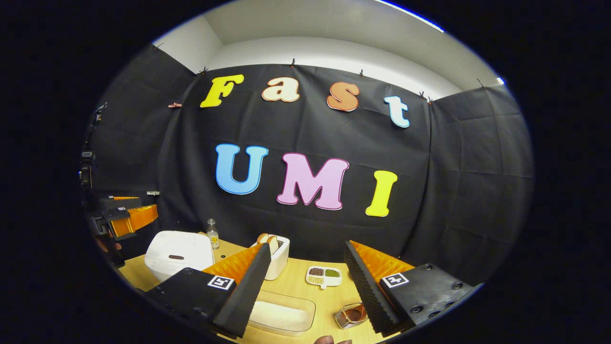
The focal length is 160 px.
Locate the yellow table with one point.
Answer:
(329,299)

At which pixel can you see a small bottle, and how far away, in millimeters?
[212,235], 602 millimeters

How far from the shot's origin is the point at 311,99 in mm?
830

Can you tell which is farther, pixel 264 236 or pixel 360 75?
pixel 360 75

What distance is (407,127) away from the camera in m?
0.844

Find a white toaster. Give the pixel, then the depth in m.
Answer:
(277, 259), 0.481 m

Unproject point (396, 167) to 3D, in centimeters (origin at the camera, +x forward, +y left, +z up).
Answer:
(83.1, -56.1, 3.7)

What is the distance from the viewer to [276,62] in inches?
33.48

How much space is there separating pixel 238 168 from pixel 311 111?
0.562m

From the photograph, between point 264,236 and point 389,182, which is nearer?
point 264,236

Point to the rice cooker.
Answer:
[179,251]

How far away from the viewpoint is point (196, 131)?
0.737 metres

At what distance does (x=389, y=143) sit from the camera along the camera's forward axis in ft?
2.748

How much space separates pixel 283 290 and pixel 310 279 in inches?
5.35

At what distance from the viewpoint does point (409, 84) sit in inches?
36.29

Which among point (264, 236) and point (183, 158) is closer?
point (264, 236)

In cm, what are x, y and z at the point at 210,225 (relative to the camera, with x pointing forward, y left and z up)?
(61.4, 47.8, -29.7)

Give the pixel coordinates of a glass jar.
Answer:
(351, 314)

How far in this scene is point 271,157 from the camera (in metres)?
0.820

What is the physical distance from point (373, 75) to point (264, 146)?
106.5 centimetres

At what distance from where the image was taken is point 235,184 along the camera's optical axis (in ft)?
2.651

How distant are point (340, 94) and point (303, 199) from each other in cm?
76.9
